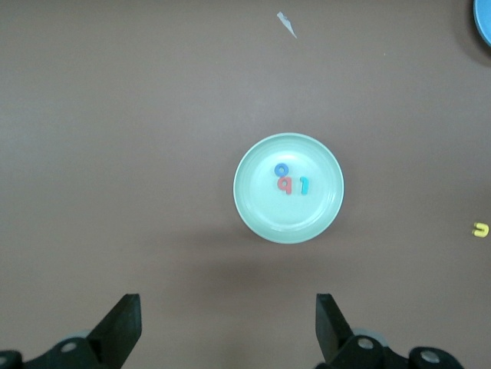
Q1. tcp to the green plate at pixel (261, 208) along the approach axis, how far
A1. Approximately 38.7 centimetres

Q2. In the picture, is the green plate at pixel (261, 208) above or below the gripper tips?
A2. Above

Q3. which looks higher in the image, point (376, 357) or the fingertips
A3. The fingertips

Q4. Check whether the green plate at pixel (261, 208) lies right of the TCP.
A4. Yes

